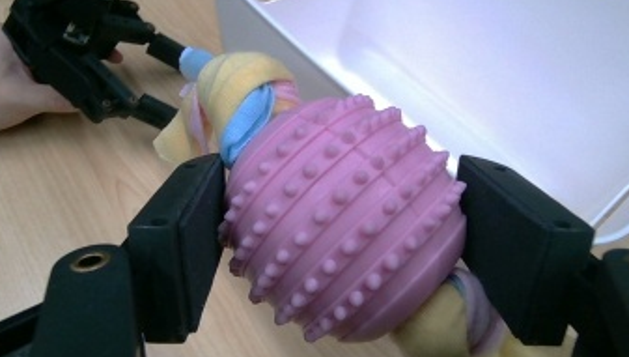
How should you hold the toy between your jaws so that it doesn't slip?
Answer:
Keep a steady, moderate squeeze on both sides of the ball, and don't let go until it's supported.
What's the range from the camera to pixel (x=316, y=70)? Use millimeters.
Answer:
178
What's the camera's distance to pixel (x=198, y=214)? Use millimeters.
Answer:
76
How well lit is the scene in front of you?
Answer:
Brightly enough to see clearly
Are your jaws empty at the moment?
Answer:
No, they're holding a toy.
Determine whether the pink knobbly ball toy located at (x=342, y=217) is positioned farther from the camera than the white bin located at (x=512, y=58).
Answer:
no
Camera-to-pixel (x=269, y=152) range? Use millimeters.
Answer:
84
